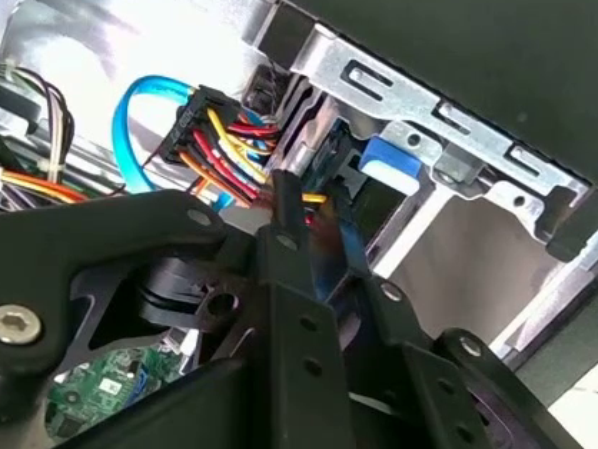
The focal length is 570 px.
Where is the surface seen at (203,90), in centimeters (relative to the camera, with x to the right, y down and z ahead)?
(-2.9, -4.0, 17.1)

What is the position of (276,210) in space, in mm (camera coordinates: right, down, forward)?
(-5, -3, 135)

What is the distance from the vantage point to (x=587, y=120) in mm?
136

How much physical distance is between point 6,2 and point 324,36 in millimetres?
163

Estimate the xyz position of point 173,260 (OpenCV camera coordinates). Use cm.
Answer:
(-2.3, 0.7, 10.4)

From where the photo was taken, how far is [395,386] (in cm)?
9.9

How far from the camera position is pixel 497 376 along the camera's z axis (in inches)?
4.52

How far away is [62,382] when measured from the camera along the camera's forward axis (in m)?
0.374

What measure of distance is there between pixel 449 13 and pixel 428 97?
0.019 metres

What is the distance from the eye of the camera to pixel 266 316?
0.092m

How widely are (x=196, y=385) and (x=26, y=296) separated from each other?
2.7 cm

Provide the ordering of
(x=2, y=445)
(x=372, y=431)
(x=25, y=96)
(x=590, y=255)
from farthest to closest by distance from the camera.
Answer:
(x=25, y=96)
(x=590, y=255)
(x=372, y=431)
(x=2, y=445)

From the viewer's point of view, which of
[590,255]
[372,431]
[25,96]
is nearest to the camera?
[372,431]

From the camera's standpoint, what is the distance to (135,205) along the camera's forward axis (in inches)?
4.15

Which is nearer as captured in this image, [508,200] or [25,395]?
[25,395]

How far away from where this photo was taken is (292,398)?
7.5 cm

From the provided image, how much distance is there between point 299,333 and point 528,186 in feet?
0.317

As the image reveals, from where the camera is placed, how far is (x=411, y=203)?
0.168 meters

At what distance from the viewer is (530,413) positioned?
0.107m

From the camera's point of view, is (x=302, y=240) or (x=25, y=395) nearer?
(x=25, y=395)

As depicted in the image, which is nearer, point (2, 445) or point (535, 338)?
point (2, 445)

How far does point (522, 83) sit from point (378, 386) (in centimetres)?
7.6
